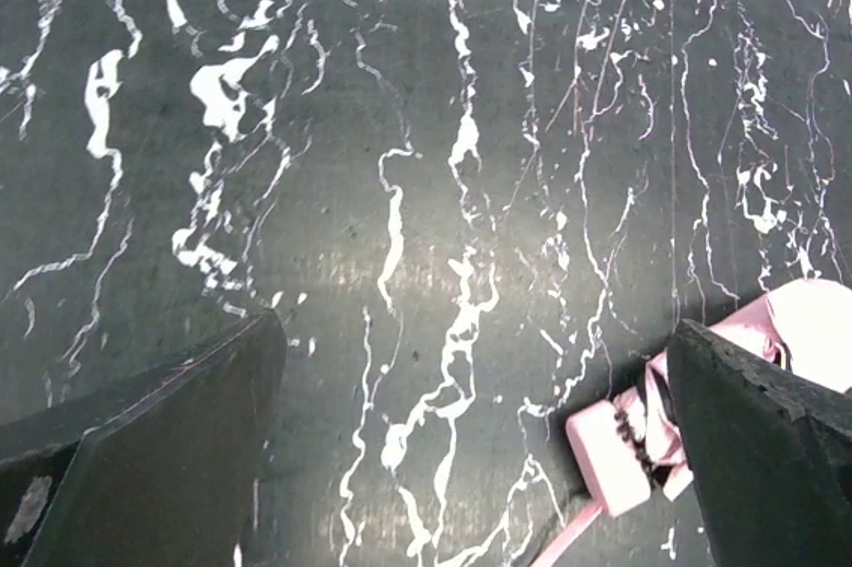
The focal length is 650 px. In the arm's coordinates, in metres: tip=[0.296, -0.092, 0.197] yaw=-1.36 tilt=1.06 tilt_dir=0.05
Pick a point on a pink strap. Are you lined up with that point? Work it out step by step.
Pink strap: at (538, 564)
Going straight down, the gripper lands at: (374, 339)
Error right in the picture ≈ 0.085 m
Error up in the picture ≈ -0.113 m
Picture right, in the arm's axes = (cos(yaw), sin(yaw)) = (cos(-1.36), sin(-1.36)) = (0.209, -0.978)
Picture up, in the arm's axes = (-sin(yaw), cos(yaw)) = (0.978, 0.209)
Move = error right × picture right + error up × picture up = 0.085 × (0.209, -0.978) + (-0.113) × (0.978, 0.209) = (-0.093, -0.107) m
Goal = tip + move = (0.296, -0.092) + (-0.093, -0.107) = (0.203, -0.199) m
Length of the move = √((-0.093)² + (-0.107)²) = 0.142 m
Lined up (within 0.02 m)? 0.142 ≥ 0.02, so no
